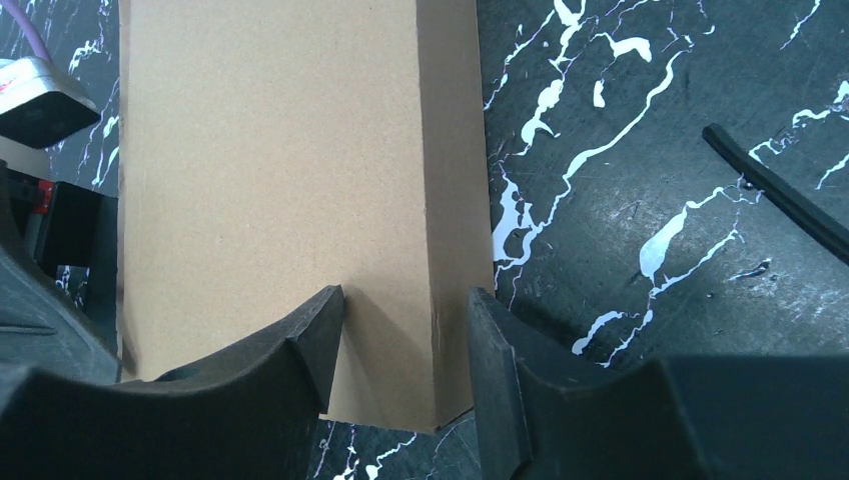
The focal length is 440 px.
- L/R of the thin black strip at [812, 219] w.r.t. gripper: right
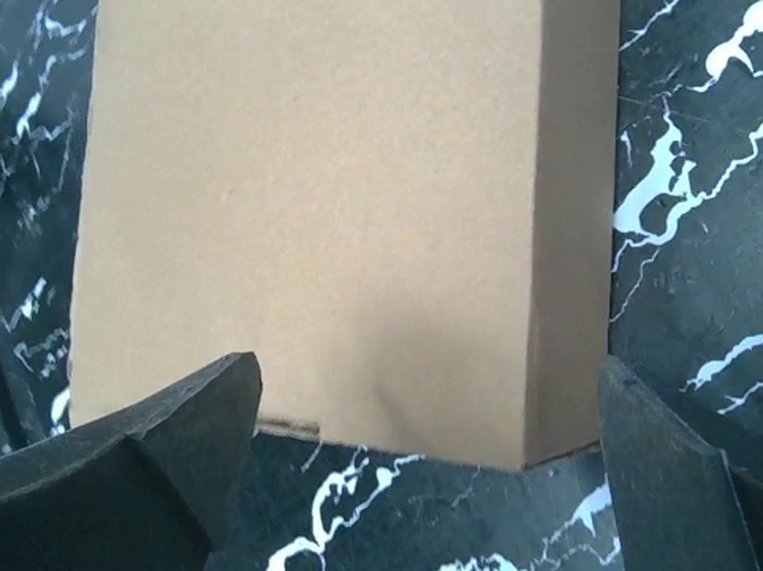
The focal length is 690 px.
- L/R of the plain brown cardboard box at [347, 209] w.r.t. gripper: left
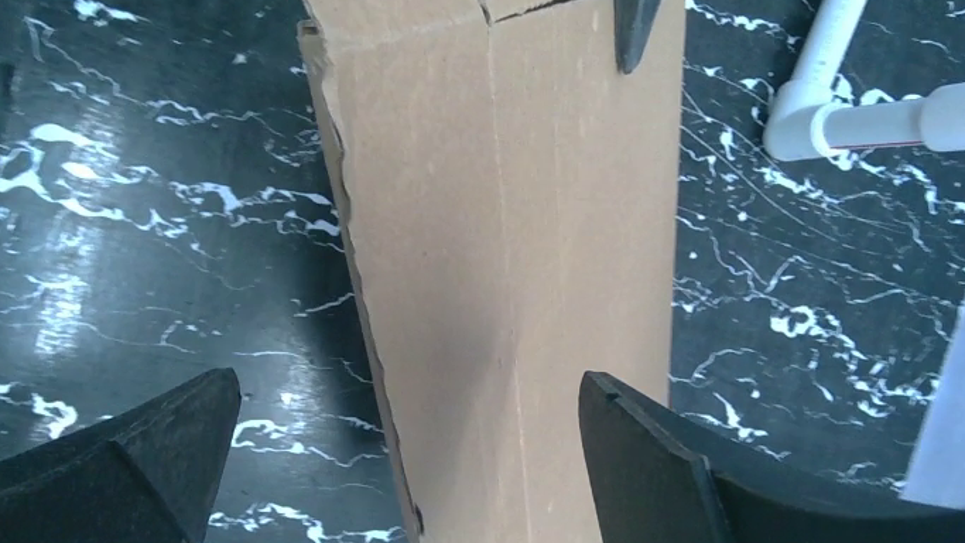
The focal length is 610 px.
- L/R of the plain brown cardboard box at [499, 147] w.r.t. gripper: right
